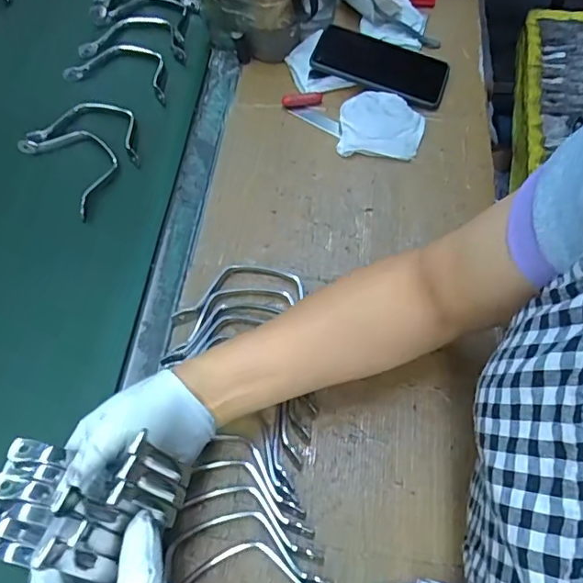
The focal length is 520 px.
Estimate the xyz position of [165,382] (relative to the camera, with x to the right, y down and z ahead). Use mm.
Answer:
(-90, 65, 372)

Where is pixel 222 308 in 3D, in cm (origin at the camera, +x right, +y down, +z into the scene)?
(-6.6, 1.7, 49.9)

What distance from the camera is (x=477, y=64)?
657 mm

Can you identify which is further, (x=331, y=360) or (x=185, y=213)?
(x=185, y=213)

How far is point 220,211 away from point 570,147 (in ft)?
1.225

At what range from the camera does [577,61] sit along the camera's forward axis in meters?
0.970

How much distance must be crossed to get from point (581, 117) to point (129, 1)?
76.3 cm

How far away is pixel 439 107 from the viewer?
635 mm

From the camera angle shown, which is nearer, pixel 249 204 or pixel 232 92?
pixel 249 204

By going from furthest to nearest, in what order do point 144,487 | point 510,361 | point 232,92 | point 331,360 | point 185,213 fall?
point 232,92 > point 185,213 > point 331,360 > point 144,487 > point 510,361

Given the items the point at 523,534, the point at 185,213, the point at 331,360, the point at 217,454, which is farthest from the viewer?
the point at 185,213

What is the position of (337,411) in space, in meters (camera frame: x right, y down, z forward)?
(0.041, 0.106, 0.458)

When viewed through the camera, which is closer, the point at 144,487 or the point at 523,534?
the point at 523,534

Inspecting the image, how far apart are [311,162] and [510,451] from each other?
423 mm

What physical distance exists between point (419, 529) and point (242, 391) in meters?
0.184

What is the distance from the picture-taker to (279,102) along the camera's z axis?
0.640m

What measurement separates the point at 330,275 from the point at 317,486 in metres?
0.202

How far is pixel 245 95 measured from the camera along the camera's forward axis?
0.643m

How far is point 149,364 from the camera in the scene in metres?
0.484

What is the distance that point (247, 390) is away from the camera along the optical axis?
38.4cm

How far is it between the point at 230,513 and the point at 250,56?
1.803ft

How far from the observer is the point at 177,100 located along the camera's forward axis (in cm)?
66.3

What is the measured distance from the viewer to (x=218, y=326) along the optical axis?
49.4cm
